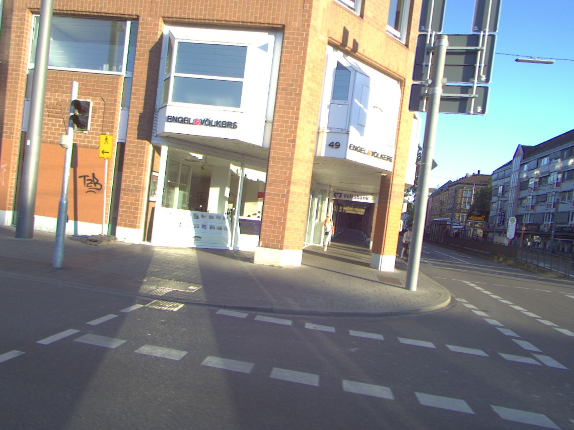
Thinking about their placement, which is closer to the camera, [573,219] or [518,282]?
[518,282]

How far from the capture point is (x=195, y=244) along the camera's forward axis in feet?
37.8

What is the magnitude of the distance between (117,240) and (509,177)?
7828 centimetres

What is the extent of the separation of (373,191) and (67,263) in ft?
50.7

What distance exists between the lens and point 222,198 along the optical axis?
1458 cm

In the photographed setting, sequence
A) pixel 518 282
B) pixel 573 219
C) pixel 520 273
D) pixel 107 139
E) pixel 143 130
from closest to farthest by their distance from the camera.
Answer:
pixel 107 139
pixel 143 130
pixel 518 282
pixel 520 273
pixel 573 219

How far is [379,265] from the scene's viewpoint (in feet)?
41.6

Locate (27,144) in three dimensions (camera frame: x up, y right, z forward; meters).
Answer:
(1.78, -6.81, 9.29)

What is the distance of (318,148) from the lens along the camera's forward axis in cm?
1074

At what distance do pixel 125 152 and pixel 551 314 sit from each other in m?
12.0

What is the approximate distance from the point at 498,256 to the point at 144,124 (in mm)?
25739

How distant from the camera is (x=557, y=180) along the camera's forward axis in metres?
54.0

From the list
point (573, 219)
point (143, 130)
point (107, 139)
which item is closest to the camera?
point (107, 139)

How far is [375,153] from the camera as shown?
11063 mm

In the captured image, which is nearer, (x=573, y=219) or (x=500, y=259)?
(x=500, y=259)

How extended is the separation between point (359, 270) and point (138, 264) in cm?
679

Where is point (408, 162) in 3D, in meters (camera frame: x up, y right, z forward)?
(1.93, 4.66, 13.65)

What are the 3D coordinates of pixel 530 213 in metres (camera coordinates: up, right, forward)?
(0.24, 41.39, 60.70)

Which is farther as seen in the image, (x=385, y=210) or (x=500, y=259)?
(x=500, y=259)

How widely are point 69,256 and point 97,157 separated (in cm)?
349

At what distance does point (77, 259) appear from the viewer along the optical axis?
7.61 m

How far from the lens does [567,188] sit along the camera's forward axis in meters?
51.9

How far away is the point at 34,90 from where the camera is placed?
9324 mm
